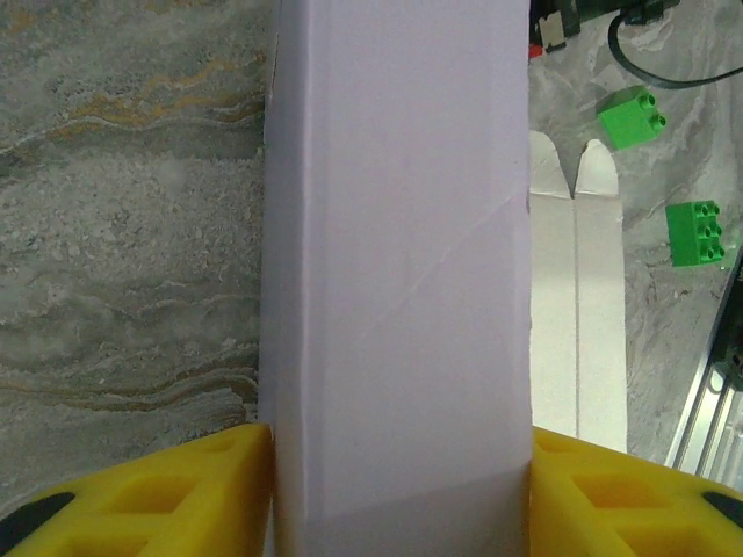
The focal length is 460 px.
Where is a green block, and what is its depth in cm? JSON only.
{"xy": [694, 231], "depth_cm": 33.4}
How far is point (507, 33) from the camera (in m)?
0.070
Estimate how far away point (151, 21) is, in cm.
19.0
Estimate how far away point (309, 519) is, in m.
0.062
